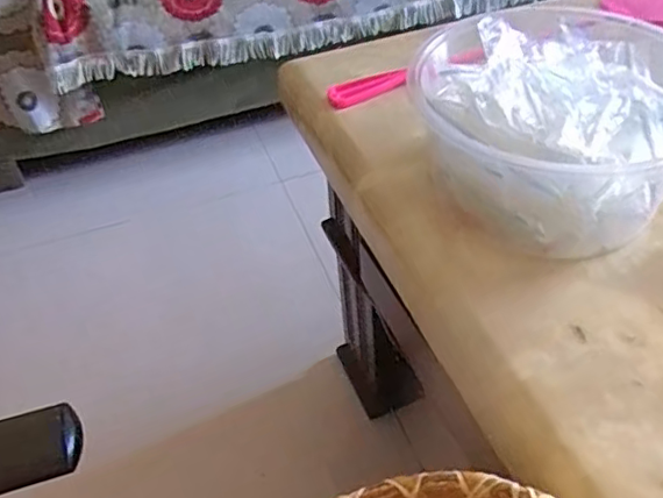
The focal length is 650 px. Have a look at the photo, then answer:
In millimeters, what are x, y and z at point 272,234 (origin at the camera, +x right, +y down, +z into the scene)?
(-124, -31, 1375)

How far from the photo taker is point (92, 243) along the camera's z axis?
1345mm

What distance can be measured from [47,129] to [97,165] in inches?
6.32

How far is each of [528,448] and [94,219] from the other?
1.156 m

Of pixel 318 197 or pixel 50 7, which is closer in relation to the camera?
pixel 50 7

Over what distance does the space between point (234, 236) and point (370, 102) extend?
764 millimetres

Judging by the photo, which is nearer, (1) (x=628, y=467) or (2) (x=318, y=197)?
(1) (x=628, y=467)

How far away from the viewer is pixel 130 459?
1065 millimetres

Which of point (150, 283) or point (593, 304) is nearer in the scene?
point (593, 304)

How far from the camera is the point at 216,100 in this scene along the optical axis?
1353mm

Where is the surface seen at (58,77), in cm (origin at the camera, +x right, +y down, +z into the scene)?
(-48.5, -30.5, 117.7)

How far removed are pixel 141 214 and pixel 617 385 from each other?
113.6cm

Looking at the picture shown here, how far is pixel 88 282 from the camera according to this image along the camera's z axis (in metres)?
1.328

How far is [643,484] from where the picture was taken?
0.361m

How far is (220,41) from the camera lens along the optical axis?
1.223 m

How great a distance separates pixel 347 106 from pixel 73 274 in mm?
884

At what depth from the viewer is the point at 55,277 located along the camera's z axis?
132.3cm

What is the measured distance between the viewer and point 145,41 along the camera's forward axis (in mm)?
1182

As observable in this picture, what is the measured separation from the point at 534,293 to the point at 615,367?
0.077 m

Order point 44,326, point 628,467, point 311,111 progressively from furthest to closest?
1. point 44,326
2. point 311,111
3. point 628,467

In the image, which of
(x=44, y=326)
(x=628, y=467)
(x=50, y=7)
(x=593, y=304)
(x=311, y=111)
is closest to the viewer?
(x=628, y=467)

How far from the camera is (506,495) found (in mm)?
328

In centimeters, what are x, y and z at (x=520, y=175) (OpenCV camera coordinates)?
(12.8, -5.0, 43.5)
